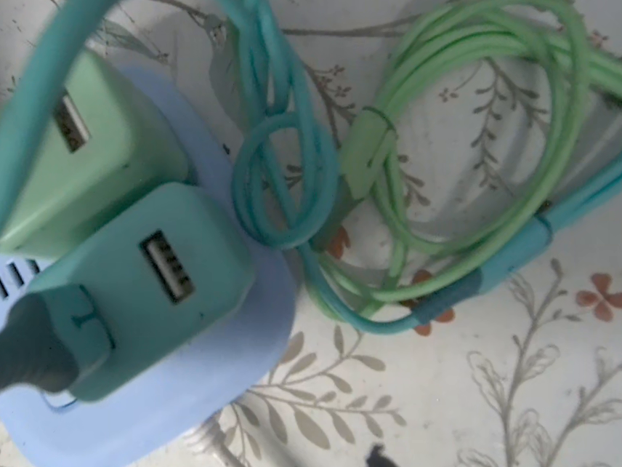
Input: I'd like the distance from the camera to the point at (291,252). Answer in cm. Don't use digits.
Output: sixteen centimetres
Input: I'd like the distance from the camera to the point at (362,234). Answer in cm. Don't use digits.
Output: sixteen centimetres
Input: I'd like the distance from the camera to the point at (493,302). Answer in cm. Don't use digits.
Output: sixteen centimetres
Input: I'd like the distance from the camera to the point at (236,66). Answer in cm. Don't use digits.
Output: sixteen centimetres
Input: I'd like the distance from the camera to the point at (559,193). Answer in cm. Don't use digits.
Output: sixteen centimetres
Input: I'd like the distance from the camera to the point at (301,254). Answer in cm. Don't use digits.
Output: fifteen centimetres
